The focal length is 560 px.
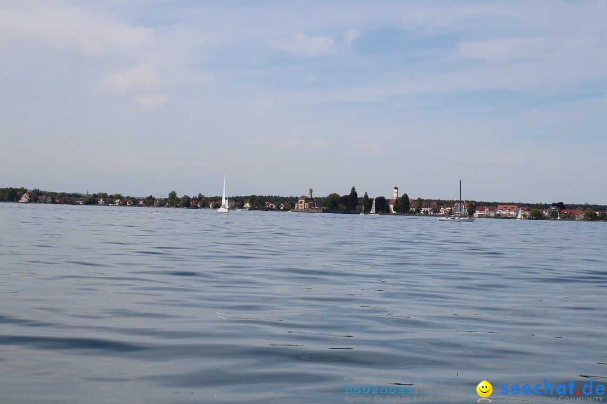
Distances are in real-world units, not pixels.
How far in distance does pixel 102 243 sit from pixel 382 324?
18.8 m

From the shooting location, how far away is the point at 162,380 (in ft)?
19.4

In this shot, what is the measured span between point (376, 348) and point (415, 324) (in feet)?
6.69

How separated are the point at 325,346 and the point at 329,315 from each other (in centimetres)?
242

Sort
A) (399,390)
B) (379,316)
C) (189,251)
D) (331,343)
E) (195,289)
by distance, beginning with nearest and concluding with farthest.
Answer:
(399,390) → (331,343) → (379,316) → (195,289) → (189,251)

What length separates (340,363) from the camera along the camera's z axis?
6812 mm

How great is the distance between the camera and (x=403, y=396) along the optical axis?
561 cm

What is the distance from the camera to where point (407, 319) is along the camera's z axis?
9.81 meters

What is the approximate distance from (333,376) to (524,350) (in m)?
3.11

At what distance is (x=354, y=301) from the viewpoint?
11664mm

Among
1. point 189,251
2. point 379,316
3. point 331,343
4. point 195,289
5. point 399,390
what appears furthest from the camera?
point 189,251

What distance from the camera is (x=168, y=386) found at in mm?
5738

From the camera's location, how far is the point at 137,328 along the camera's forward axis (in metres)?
8.41

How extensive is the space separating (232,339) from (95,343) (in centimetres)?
183

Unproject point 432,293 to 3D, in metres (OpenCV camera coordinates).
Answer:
(3.03, 2.16, 13.16)

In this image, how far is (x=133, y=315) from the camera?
9414mm

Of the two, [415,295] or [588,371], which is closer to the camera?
[588,371]

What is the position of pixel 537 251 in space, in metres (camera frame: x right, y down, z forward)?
(12.82, 2.70, 30.72)

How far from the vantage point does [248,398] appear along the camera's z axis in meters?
5.43

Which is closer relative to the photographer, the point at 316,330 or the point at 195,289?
the point at 316,330

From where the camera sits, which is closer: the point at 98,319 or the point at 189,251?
the point at 98,319

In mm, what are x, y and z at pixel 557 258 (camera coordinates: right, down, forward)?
(11727, 2605, 25812)

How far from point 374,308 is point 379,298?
1310mm
